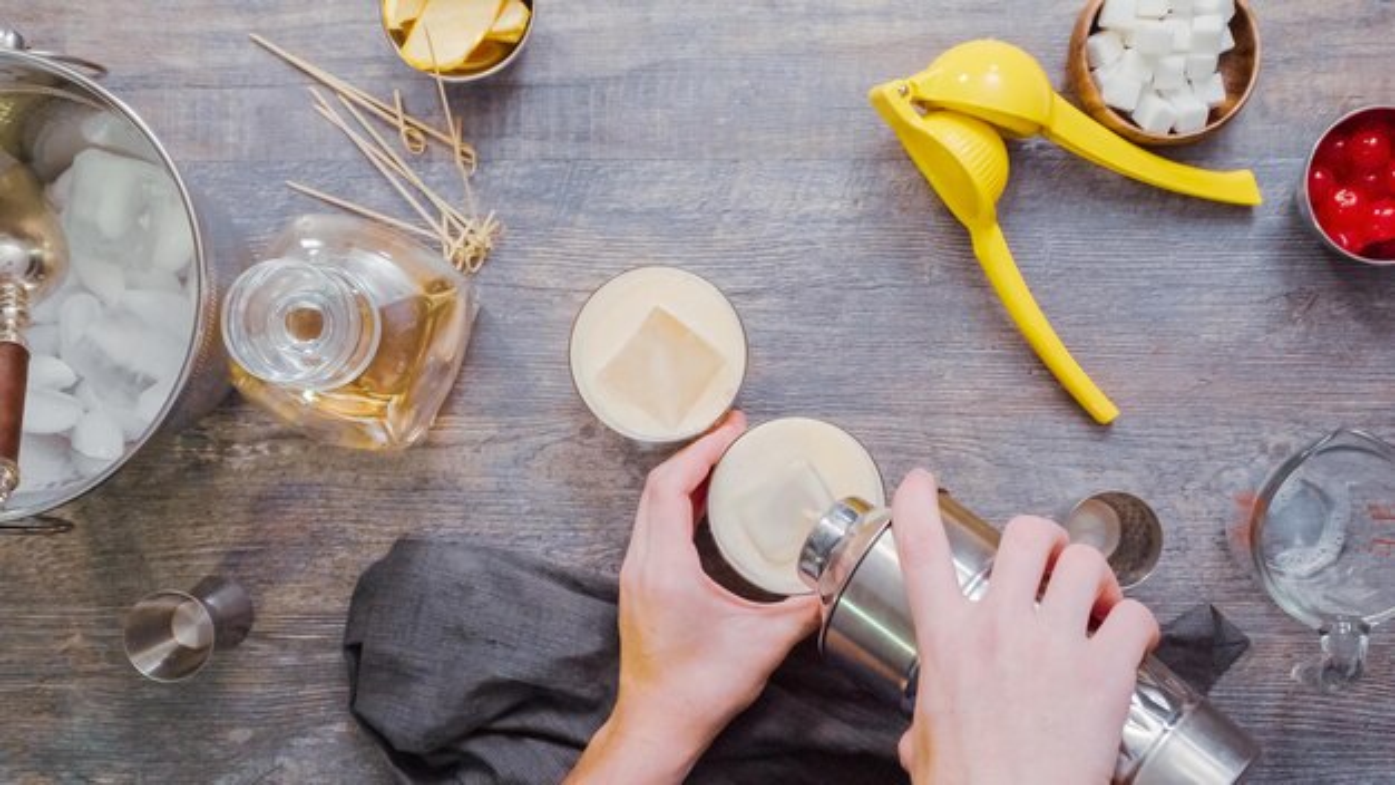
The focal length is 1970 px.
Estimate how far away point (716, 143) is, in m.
0.956
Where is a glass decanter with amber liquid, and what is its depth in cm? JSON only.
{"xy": [348, 333], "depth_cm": 85.4}
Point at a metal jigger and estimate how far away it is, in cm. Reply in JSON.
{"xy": [186, 627], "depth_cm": 95.5}
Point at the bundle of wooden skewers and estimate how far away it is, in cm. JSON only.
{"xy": [395, 166], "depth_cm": 95.8}
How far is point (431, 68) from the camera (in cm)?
93.1
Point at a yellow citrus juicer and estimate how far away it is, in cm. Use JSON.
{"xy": [1055, 119], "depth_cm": 92.4}
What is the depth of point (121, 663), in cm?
96.7
